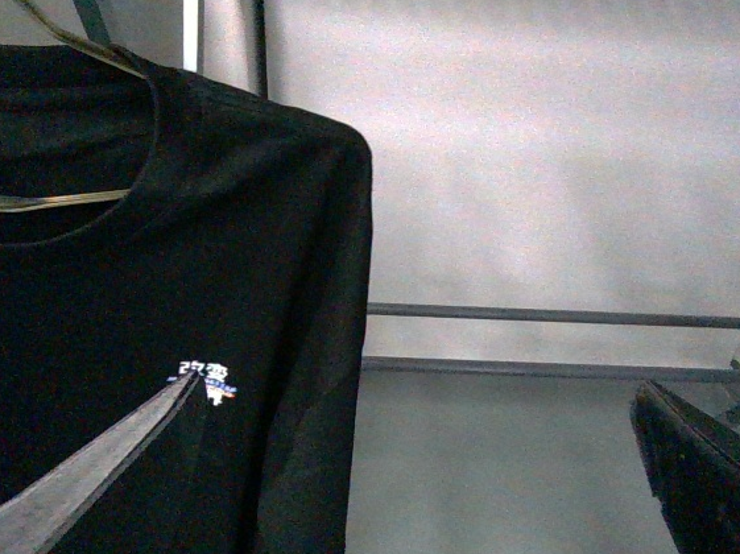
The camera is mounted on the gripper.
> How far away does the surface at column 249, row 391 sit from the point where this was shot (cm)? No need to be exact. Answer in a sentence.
The depth of the surface at column 249, row 391 is 34 centimeters.
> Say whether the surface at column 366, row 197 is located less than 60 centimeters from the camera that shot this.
yes
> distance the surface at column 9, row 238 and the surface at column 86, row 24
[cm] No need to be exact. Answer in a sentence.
The segment joining the surface at column 9, row 238 and the surface at column 86, row 24 has a length of 37 centimeters.
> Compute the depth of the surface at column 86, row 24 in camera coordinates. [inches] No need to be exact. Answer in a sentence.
The surface at column 86, row 24 lies at roughly 21 inches from the camera.
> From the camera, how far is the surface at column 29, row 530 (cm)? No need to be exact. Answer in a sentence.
In this image, the depth of the surface at column 29, row 530 is roughly 6 centimeters.
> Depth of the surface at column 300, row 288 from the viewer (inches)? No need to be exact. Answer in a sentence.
The depth of the surface at column 300, row 288 is 13 inches.
